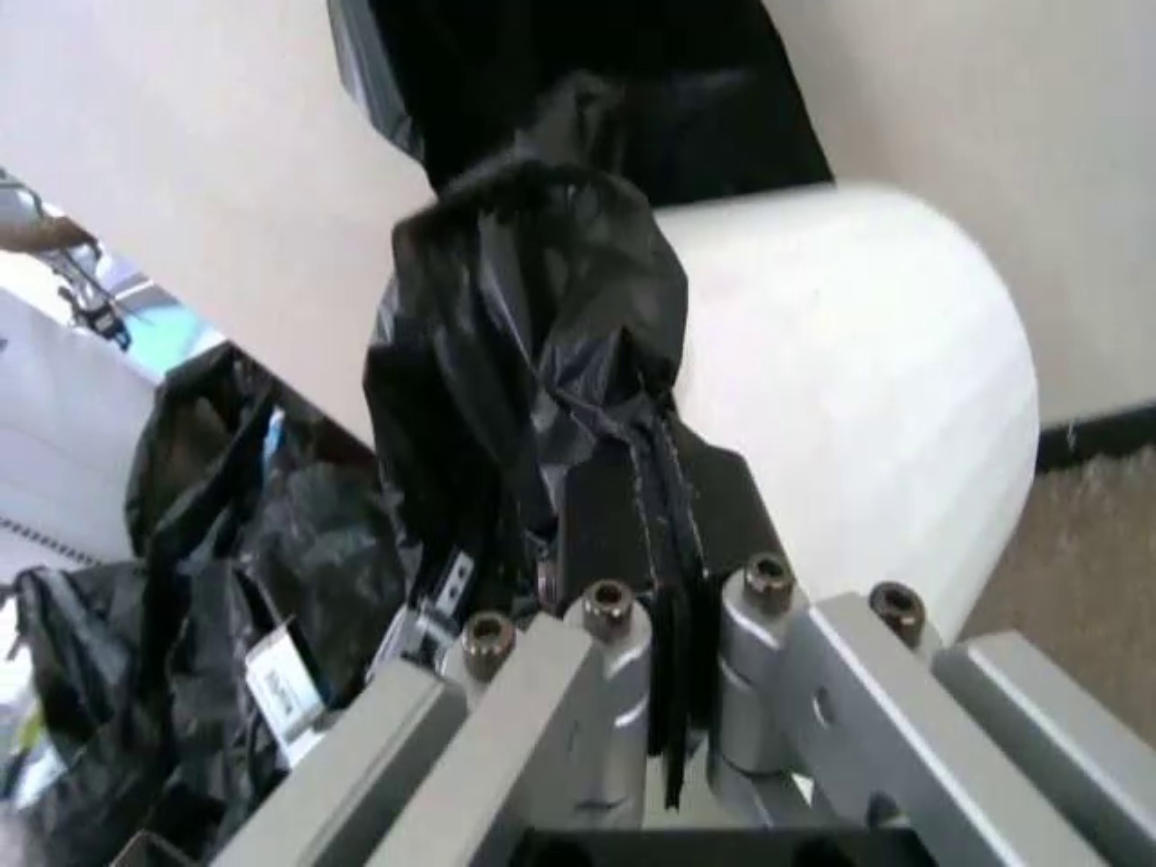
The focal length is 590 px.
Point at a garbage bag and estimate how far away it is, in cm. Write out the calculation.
Location: (456, 109)
Edge pixels: (376, 102), (802, 102)
Apparent size = 802 − 376 = 426 px
Real size ≈ 24.0 cm
Depth = focal length × real size / apparent size = 590 × 24.0 / 426 = 33.2 cm
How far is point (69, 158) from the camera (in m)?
0.571
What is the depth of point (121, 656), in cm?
101.1
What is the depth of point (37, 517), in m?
1.084
